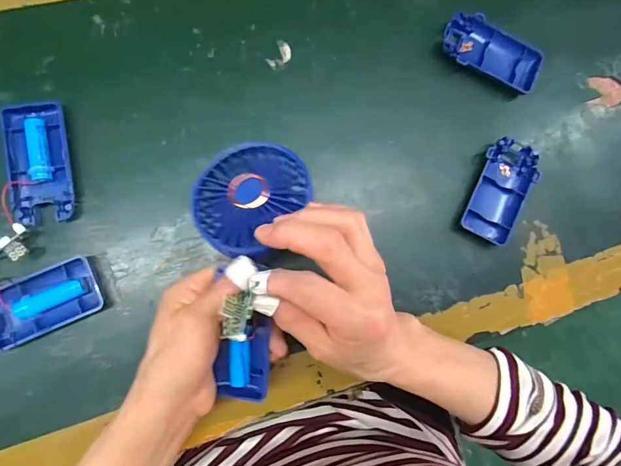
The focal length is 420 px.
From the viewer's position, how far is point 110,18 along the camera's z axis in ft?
1.148

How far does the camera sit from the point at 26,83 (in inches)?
13.35

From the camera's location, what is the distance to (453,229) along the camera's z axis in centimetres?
38.6

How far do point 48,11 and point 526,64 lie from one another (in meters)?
0.425

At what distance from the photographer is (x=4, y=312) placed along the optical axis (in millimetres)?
323

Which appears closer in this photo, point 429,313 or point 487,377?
point 487,377

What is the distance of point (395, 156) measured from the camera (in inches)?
14.78

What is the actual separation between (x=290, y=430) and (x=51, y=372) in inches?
7.88

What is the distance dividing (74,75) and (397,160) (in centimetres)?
28.2

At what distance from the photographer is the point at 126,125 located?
1.141 ft

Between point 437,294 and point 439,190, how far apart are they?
9.3 centimetres

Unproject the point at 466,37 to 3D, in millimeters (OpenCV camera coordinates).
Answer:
(147, -184, 395)

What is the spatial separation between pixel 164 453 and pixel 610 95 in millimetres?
504

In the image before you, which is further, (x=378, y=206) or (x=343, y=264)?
(x=378, y=206)

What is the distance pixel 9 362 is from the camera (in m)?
0.327

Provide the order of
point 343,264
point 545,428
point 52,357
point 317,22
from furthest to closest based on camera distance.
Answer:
point 317,22, point 52,357, point 545,428, point 343,264

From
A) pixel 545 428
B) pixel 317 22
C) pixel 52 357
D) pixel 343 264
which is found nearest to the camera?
pixel 343 264

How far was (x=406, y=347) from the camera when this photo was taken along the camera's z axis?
0.949 ft

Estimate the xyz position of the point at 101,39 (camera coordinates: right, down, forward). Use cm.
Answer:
(-17.5, -16.2, 34.7)

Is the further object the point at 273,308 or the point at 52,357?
the point at 52,357

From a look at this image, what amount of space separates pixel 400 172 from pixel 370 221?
0.054 m

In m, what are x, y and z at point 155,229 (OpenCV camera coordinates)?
(-0.127, -0.003, 0.346)

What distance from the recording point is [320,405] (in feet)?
1.315
